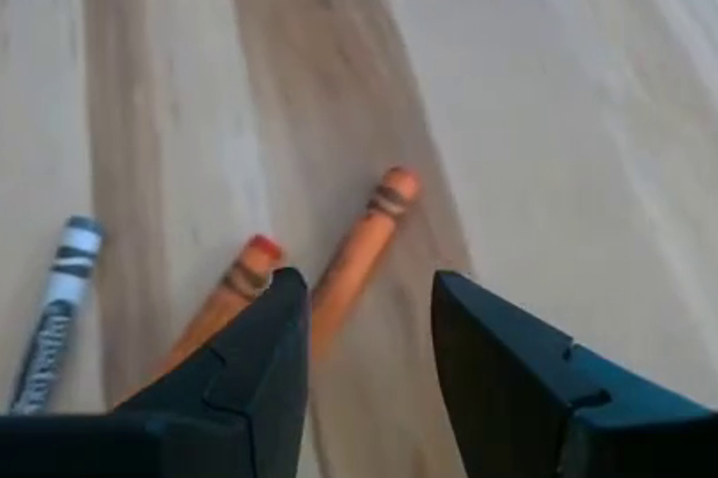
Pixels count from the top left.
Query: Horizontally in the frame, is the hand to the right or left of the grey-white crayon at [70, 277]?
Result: right
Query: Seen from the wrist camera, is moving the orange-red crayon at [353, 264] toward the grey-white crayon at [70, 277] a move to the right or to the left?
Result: left
